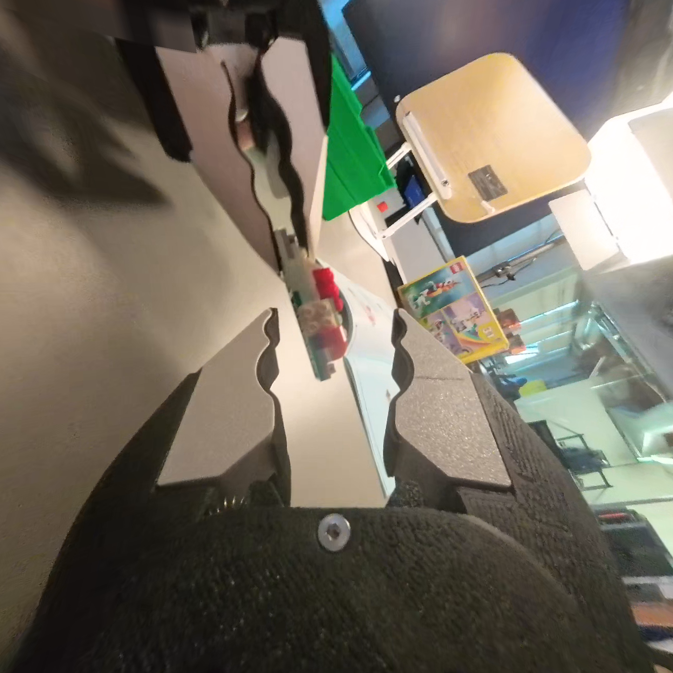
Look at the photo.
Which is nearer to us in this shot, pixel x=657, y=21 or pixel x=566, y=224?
pixel x=566, y=224
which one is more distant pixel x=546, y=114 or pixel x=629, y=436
pixel x=629, y=436
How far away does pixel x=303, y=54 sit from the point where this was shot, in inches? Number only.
5
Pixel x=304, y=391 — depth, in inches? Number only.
8
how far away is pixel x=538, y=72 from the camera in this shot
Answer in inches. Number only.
51
